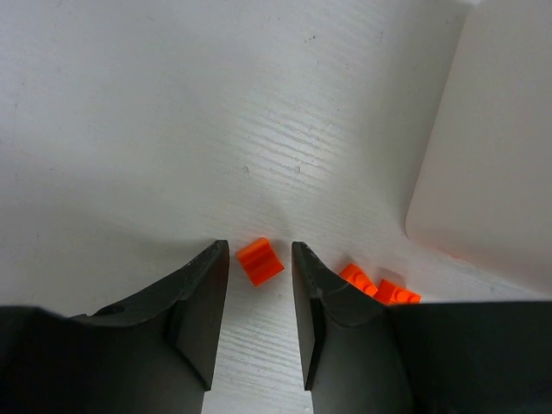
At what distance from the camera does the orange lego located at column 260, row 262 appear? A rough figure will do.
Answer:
approx. 15 cm
